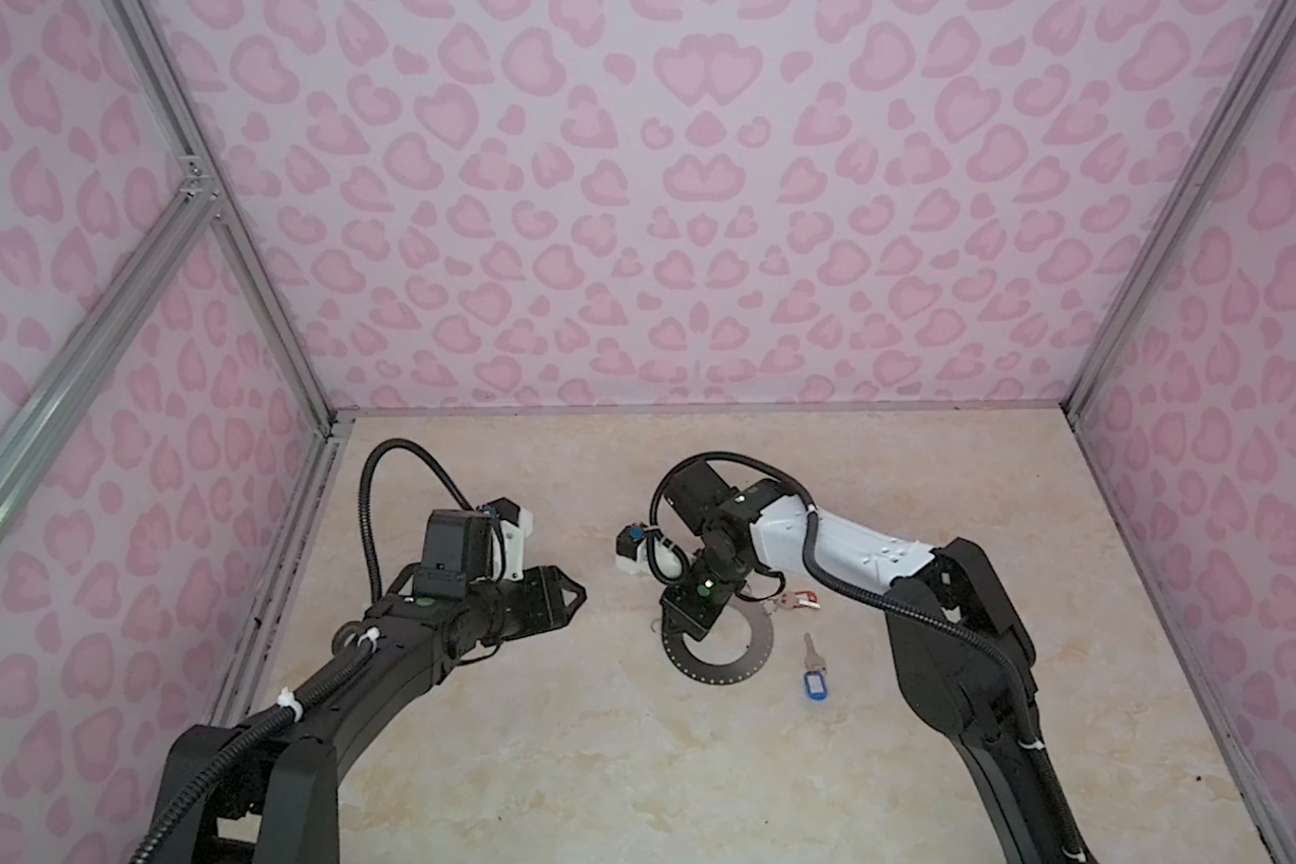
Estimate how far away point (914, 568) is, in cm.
61.6
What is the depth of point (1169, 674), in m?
0.952
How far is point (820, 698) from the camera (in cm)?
91.3
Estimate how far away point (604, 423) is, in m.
1.214
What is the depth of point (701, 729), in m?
0.908
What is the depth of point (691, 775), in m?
0.877
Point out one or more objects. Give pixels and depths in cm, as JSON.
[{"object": "key with blue tag", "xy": [816, 688], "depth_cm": 92.6}]
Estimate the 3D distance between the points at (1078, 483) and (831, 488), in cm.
36.1
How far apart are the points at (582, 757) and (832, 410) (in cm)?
65.4
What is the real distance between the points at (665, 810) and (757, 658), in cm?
21.1
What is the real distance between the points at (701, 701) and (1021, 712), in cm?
40.0
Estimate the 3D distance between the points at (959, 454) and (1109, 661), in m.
0.357
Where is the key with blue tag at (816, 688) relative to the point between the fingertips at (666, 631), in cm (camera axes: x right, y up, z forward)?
17.5, -5.7, -5.1
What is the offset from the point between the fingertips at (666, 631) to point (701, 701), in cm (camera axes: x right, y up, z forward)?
4.1, -7.3, -4.6
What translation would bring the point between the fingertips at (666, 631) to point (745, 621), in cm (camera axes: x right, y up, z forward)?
10.0, 0.8, 2.0
